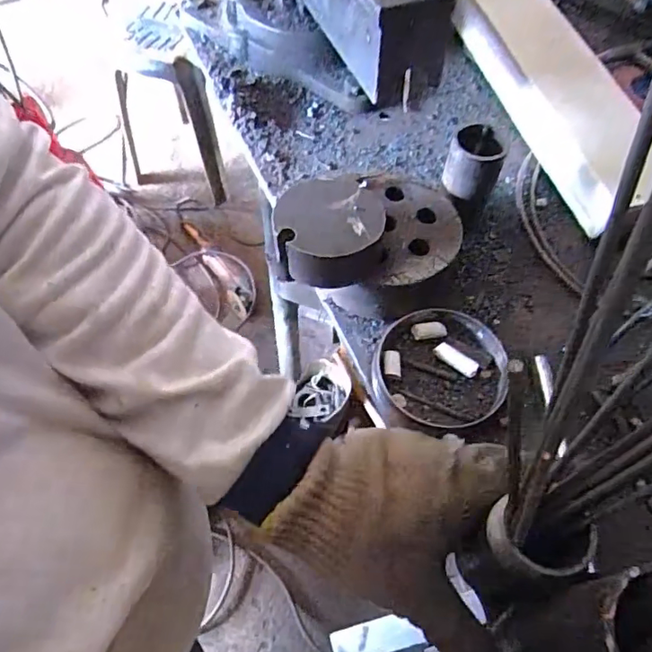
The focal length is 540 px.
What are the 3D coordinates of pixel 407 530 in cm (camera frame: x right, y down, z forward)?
(4.1, 10.3, 26.5)

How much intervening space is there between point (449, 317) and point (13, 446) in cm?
28.5

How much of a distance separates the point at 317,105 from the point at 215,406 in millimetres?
362

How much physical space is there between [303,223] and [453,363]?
143mm

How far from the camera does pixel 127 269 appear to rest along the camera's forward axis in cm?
25.5

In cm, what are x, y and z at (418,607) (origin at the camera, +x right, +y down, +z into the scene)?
(4.8, 14.5, 27.0)

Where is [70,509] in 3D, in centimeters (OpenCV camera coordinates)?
(-11.1, 8.0, 22.9)

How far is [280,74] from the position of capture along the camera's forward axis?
1.774ft

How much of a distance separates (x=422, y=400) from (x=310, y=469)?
13.0cm

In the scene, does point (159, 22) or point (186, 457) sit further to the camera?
point (159, 22)

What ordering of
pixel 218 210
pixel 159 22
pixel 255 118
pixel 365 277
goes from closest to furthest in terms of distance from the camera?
pixel 365 277
pixel 255 118
pixel 159 22
pixel 218 210

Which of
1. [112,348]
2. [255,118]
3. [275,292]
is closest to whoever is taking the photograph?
[112,348]

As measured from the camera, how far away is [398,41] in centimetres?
43.3

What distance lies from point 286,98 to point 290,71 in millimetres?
29

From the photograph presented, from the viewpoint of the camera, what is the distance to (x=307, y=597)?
3.669 feet

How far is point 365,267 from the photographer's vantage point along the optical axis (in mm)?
369

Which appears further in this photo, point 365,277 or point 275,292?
point 275,292

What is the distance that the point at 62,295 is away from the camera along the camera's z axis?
0.239 metres

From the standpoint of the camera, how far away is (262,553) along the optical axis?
1.145m

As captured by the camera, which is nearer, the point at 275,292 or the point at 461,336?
the point at 461,336

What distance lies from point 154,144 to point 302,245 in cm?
176.5

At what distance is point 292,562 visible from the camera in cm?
114.5

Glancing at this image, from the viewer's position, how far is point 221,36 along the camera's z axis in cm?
55.3
